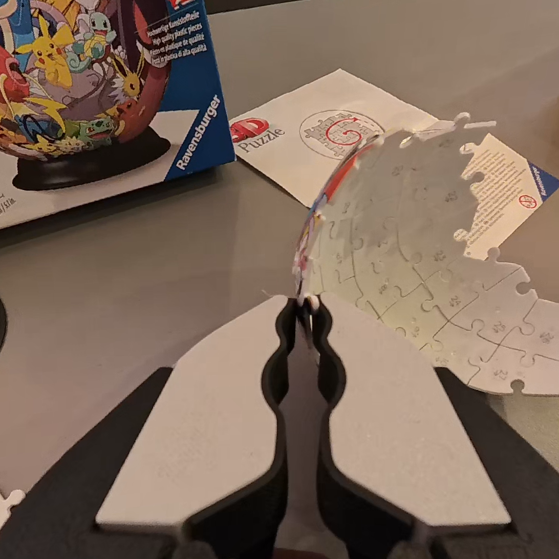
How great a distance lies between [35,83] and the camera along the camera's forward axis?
0.714ft

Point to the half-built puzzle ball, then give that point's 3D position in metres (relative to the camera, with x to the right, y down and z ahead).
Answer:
(414, 260), at (0.067, -0.008, 0.197)

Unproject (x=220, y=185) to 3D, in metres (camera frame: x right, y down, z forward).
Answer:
(-0.036, -0.058, 0.282)

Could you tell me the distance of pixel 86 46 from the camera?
0.722 feet

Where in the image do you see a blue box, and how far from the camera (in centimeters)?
(10,26), 20.6 centimeters

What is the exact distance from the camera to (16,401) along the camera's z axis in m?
0.19

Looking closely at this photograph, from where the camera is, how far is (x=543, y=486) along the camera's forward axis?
0.06 meters

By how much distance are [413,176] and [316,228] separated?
6.6 cm

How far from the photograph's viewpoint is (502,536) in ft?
0.18

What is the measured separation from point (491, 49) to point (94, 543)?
495 millimetres

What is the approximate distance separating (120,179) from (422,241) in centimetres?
17.2

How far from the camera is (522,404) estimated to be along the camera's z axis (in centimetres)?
18.0

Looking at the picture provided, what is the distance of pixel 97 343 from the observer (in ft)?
0.67

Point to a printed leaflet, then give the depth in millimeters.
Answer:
[324,127], 327 millimeters

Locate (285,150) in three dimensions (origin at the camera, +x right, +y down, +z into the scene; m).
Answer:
(0.007, -0.088, 0.307)

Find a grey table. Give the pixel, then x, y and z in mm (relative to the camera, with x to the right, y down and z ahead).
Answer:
(143, 286), at (-71, 6, 228)

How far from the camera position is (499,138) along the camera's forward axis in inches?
12.53
